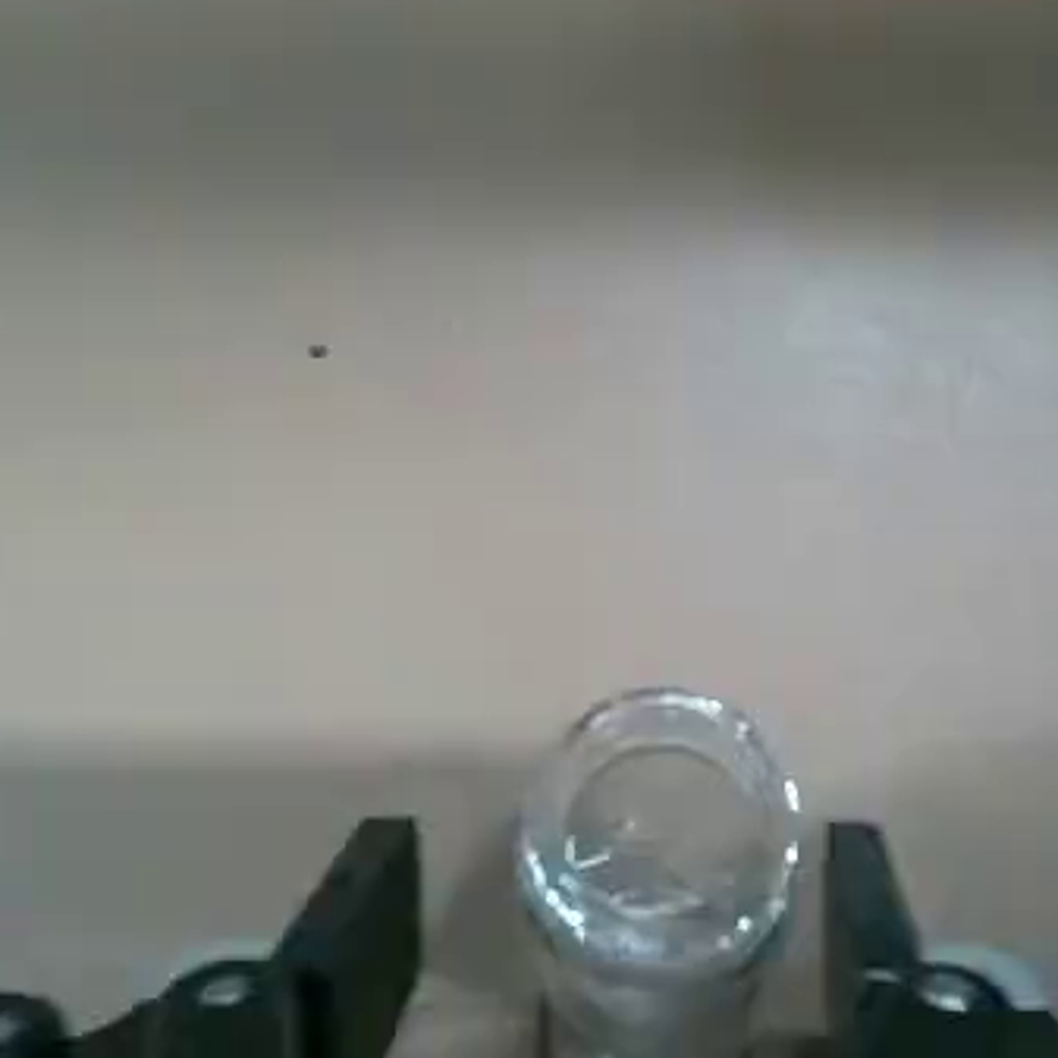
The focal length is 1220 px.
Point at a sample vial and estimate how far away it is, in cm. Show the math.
Location: (654, 908)
Endpoints: (516, 890), (783, 929)
Size in pixels = √((783 − 516)² + (929 − 890)²) = 270 px
Actual size ≈ 2.7 cm
Depth = focal length × actual size / size in pixels = 1220 × 2.7 / 270 = 12.2 cm
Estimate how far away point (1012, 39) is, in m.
0.277
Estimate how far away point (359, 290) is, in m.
0.228
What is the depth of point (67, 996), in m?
0.157
